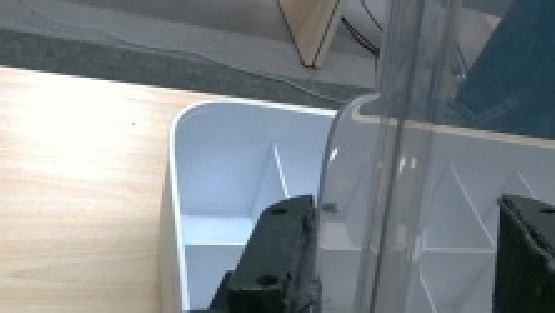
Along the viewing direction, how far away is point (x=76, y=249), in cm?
about 29.8 cm

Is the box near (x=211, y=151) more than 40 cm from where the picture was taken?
nope

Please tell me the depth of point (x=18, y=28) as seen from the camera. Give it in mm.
about 1473 mm

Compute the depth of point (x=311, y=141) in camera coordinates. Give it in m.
about 0.319 m

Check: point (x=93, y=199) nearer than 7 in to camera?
nope

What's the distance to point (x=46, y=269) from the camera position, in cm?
about 28.4 cm

